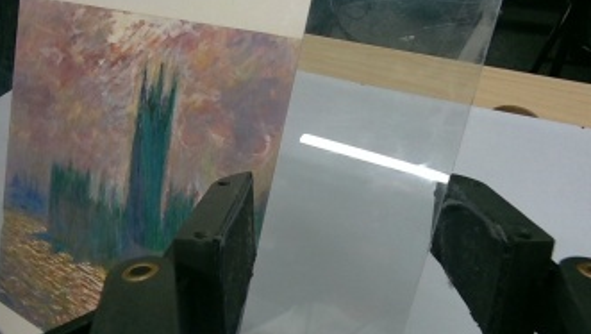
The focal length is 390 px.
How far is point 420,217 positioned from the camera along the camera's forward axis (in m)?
0.087

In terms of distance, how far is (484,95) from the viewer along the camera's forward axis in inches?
15.65

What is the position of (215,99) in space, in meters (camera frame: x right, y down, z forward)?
(-0.022, -0.019, 0.108)

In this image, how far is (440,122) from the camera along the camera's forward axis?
0.082 metres

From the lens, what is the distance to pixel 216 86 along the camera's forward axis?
0.350 feet

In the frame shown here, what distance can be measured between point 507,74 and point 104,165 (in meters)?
0.416

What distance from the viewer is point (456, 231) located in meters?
0.084

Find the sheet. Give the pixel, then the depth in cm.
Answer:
(363,213), 9.1 cm

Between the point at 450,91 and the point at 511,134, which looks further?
the point at 511,134

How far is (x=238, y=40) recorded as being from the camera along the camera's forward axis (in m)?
0.099

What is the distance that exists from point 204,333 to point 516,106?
39.9 centimetres

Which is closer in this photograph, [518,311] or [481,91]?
[518,311]

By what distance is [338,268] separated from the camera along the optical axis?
0.094m

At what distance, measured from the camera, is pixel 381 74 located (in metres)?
0.085

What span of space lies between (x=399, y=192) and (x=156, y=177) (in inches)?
3.28

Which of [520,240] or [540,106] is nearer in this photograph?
[520,240]

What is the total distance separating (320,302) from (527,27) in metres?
1.787

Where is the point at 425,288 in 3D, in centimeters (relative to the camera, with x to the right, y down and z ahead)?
(8.7, 8.1, 25.2)
